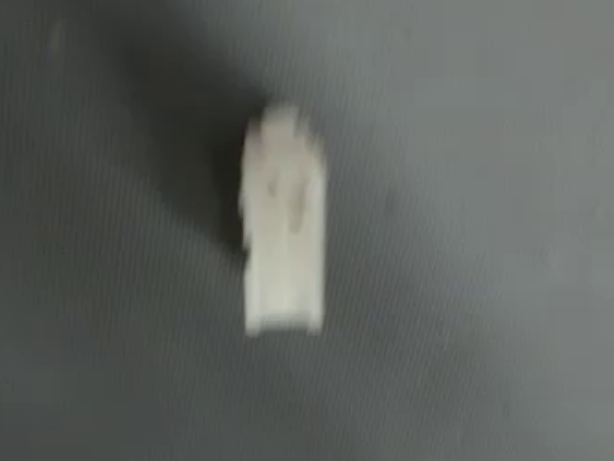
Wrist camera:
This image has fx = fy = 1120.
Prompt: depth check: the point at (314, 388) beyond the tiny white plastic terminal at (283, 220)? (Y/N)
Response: Y.

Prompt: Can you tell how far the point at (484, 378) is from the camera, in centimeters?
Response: 20.7 centimeters.

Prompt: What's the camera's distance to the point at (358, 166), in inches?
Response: 7.4 inches.

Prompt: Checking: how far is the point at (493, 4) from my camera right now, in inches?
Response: 7.1 inches.

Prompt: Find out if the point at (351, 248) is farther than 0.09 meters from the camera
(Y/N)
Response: Y.

